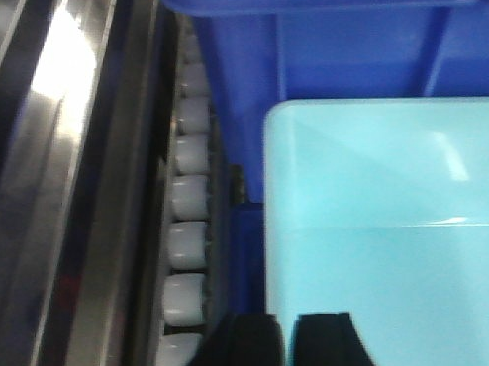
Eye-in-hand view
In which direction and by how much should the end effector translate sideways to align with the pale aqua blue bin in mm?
Right 112 millimeters
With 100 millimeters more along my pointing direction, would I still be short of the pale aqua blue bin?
Yep
